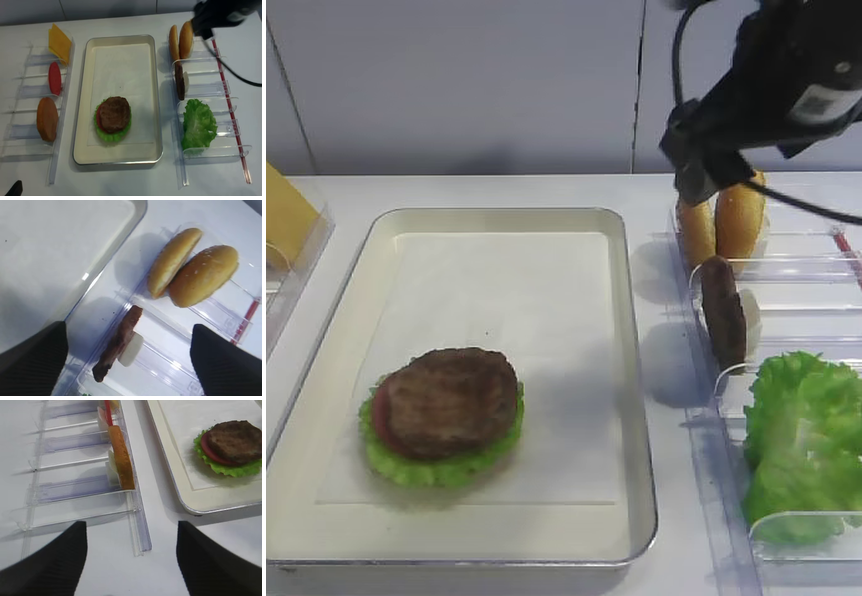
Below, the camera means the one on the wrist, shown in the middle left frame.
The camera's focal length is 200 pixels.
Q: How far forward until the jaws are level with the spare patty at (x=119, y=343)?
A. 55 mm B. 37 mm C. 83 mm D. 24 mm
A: A.
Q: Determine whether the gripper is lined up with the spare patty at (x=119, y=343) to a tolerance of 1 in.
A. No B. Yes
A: A.
